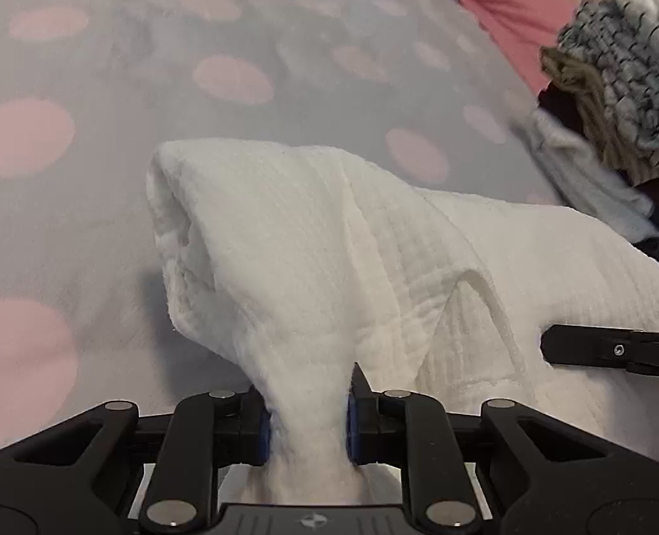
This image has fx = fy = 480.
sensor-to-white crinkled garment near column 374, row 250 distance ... 15.7 cm
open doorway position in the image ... not found
